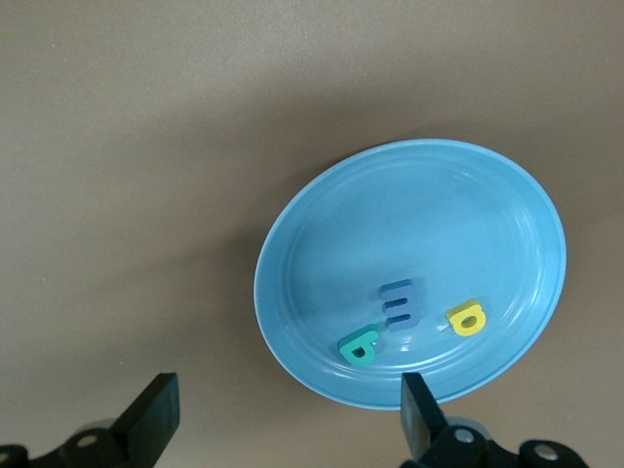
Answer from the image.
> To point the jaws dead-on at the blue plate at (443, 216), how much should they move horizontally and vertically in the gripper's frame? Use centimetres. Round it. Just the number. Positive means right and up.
[9, 7]
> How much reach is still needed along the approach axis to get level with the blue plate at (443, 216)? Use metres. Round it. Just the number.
0.08
